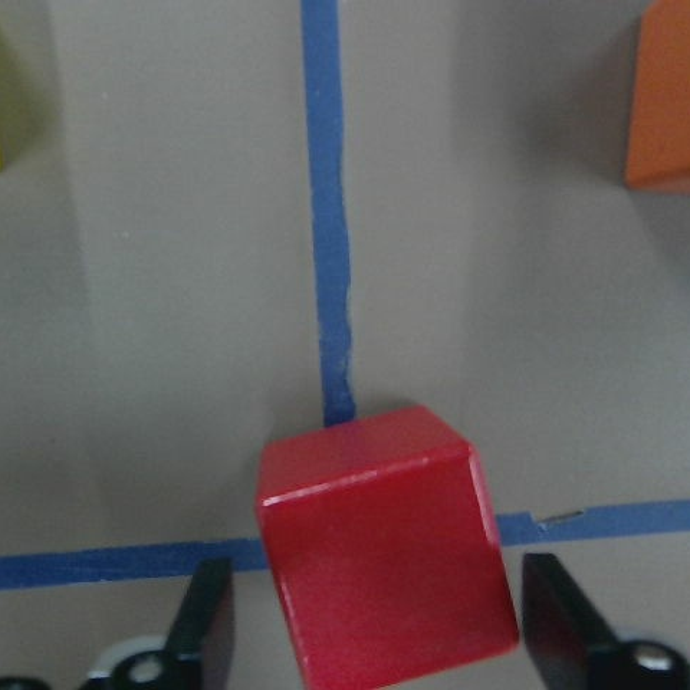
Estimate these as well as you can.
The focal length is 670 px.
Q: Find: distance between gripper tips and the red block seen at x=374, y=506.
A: roughly 0.029 meters
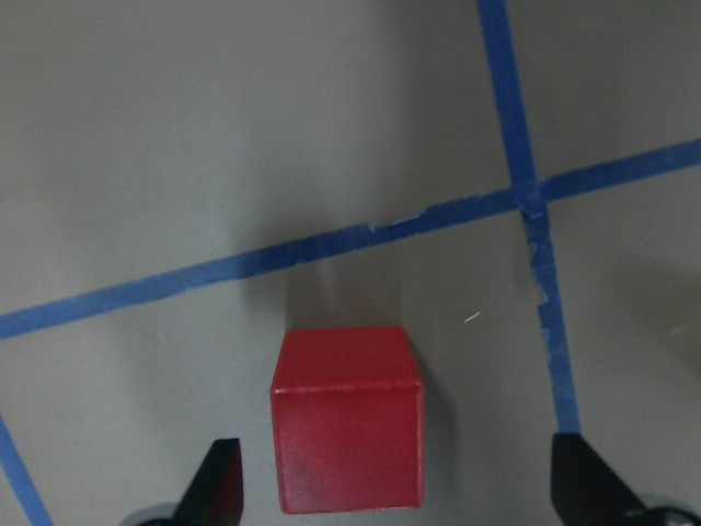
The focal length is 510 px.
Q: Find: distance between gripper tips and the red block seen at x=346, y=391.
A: roughly 0.023 meters
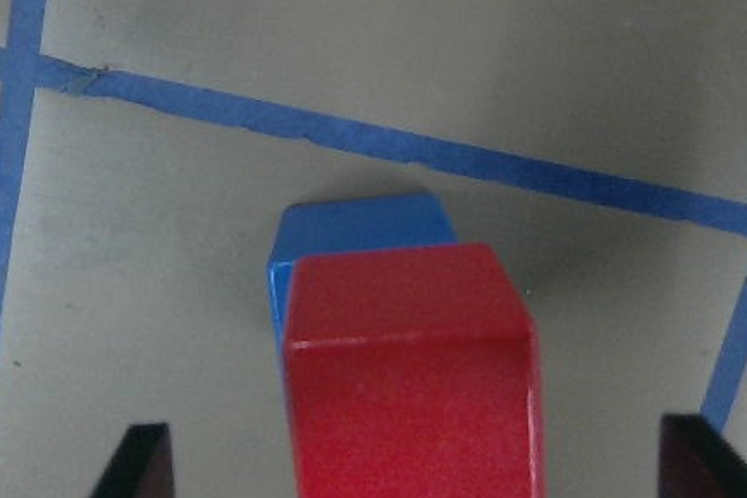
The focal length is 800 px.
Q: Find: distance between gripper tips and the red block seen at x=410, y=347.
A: roughly 0.022 meters
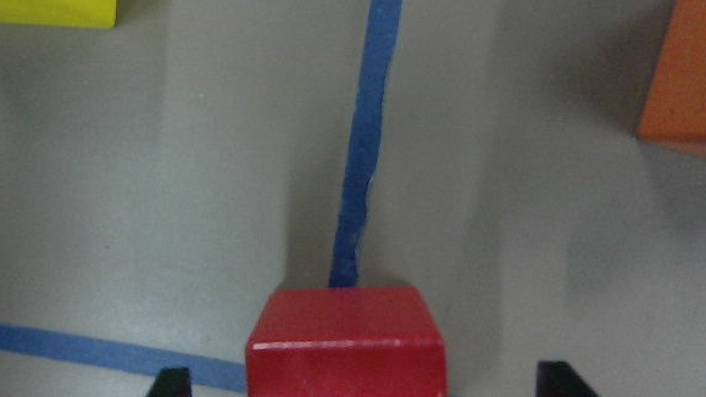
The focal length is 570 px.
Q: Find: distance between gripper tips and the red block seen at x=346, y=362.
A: roughly 0.024 meters
